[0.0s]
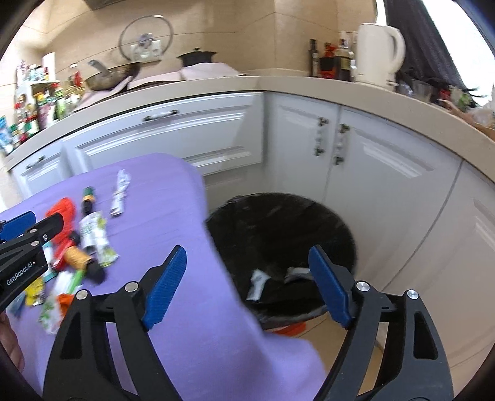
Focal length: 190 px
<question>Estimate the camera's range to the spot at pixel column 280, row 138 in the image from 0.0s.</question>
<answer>Somewhere near 717 millimetres.</answer>
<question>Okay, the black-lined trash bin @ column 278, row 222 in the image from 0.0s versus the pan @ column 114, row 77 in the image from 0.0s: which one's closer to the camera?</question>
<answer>The black-lined trash bin is closer.</answer>
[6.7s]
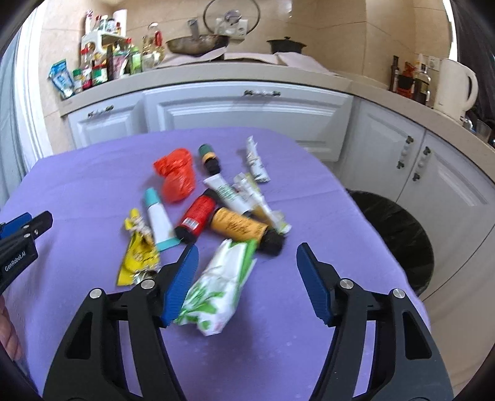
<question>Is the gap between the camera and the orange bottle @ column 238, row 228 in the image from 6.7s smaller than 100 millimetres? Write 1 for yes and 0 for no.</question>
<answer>0</answer>
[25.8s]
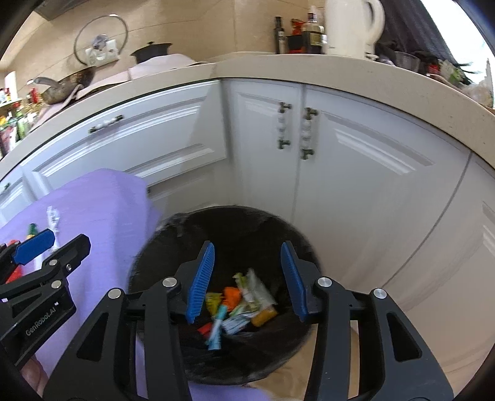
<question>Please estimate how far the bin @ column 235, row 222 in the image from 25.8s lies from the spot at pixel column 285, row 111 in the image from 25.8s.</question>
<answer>Close to 266 millimetres.</answer>
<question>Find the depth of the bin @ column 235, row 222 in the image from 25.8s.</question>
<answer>That's 335 millimetres.</answer>
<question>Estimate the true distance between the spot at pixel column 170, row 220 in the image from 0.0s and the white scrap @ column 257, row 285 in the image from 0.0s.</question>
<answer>About 268 millimetres, straight-line.</answer>
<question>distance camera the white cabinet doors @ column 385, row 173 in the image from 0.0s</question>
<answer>It's about 360 millimetres away.</answer>
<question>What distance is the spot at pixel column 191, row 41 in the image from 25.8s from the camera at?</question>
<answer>I'd estimate 831 millimetres.</answer>
